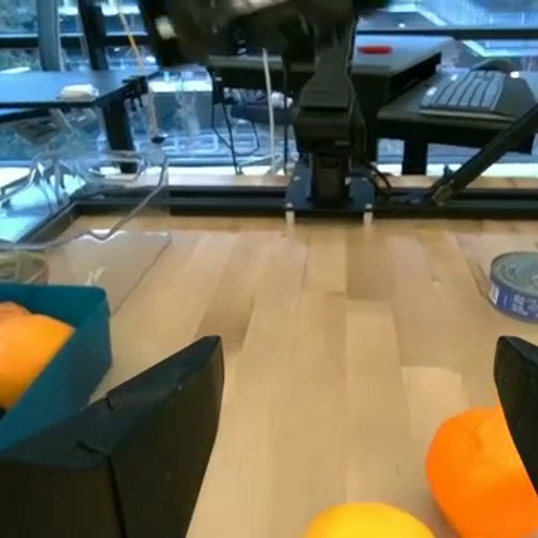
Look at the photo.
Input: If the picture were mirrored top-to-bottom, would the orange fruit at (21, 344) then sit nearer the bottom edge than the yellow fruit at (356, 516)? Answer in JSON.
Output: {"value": "yes"}
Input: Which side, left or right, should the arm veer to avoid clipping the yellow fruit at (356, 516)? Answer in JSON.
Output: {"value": "left"}
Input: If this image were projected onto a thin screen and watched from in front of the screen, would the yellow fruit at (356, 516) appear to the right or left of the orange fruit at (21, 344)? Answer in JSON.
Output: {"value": "right"}
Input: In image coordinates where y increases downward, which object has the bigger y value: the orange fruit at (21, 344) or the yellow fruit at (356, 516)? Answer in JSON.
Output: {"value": "the yellow fruit"}
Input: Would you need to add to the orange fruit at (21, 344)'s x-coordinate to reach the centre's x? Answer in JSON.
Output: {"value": "yes"}
